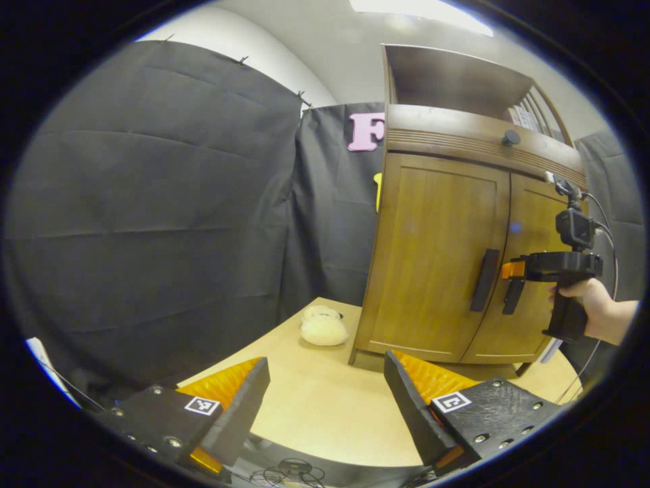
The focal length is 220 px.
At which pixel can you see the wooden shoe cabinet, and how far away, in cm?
[438, 251], 37.8 cm

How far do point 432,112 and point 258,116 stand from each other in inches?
34.12

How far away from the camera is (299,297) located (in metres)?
1.23

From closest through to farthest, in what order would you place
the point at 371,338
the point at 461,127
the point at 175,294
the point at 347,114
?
1. the point at 461,127
2. the point at 371,338
3. the point at 175,294
4. the point at 347,114

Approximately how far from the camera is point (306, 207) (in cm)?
115.7

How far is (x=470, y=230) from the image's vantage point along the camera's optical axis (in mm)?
350

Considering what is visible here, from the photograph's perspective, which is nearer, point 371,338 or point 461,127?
point 461,127

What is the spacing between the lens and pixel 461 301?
14.62 inches

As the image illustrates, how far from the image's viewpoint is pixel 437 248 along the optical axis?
0.38 m

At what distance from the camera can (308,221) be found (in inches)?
45.79

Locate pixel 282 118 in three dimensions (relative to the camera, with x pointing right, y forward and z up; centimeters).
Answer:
(-22.9, 99.8, 79.6)

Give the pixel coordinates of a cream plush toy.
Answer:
(324,327)

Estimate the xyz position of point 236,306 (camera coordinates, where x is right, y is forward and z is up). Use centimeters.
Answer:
(-43.3, 96.1, -34.5)

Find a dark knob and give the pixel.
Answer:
(510,137)

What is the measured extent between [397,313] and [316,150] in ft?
3.45

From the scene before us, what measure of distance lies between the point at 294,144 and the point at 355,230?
0.67 metres

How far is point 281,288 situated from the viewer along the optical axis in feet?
4.08

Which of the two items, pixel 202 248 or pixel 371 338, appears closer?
pixel 371 338

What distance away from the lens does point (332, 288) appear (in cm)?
116.8

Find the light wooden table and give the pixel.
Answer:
(319, 420)

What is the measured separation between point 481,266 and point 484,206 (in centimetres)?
13.3
